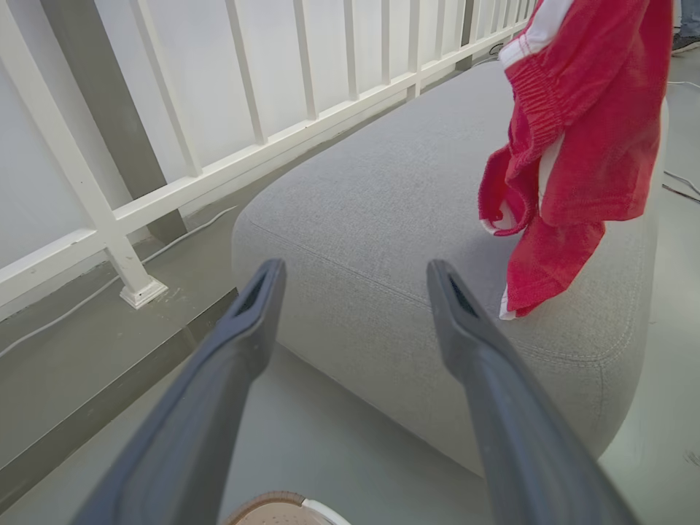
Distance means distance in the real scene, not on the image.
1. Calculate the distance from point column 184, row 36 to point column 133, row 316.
63.6 centimeters
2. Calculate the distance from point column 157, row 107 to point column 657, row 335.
117.4 centimeters
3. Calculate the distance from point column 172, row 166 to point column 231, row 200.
19.1 centimeters
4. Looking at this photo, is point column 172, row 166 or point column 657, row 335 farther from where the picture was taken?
Point column 172, row 166
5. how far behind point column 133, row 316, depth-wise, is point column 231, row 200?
33.2 centimeters
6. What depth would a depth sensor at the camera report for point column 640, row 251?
40.7 centimeters
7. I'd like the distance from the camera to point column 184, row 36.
77.7 centimeters
